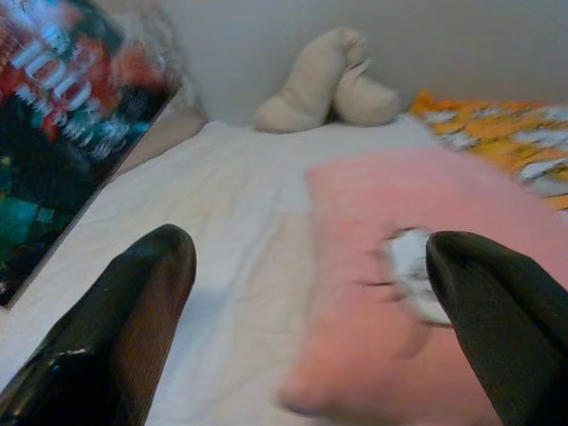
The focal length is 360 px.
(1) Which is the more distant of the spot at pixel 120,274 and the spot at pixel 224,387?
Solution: The spot at pixel 224,387
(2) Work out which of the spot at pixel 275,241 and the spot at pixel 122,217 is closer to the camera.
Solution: The spot at pixel 275,241
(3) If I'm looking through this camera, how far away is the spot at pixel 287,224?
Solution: 58.4 cm
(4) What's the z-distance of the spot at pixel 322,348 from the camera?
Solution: 22.5 cm
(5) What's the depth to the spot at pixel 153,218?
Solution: 64.9 cm
